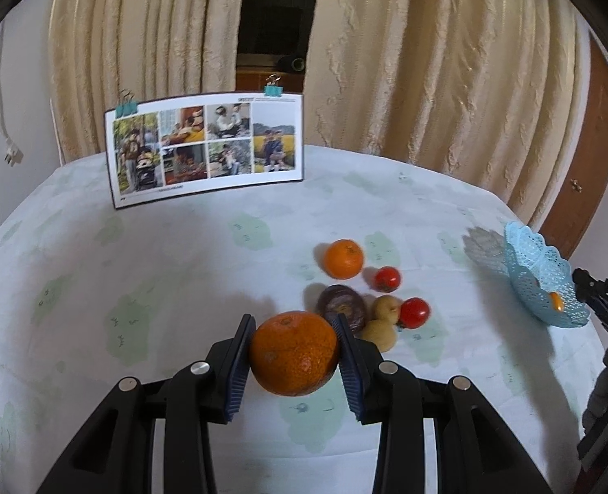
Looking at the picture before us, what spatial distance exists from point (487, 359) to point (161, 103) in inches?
19.11

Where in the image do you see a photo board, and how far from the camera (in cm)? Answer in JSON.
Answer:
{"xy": [207, 149], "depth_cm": 31.1}

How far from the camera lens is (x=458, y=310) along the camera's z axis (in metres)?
0.227

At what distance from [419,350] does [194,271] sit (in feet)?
0.716

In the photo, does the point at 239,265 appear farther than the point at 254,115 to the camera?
No

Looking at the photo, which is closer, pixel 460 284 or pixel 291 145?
pixel 460 284

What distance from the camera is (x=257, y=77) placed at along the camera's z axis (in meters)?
0.587

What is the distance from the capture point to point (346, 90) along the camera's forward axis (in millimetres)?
581

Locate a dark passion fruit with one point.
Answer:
(344, 307)

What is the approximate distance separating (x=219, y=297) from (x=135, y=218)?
0.178 meters

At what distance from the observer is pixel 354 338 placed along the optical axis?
9.3 centimetres

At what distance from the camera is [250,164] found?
0.347 meters

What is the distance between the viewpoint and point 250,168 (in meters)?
0.349

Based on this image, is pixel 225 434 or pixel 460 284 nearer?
pixel 225 434

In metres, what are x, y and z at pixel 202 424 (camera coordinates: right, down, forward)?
(-0.027, 0.047, 0.050)

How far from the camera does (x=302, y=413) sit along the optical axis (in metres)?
0.139

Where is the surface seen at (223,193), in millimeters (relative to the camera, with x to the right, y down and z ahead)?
(-113, -77, 337)

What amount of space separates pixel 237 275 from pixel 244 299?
0.029 metres

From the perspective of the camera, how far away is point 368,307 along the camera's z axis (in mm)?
219
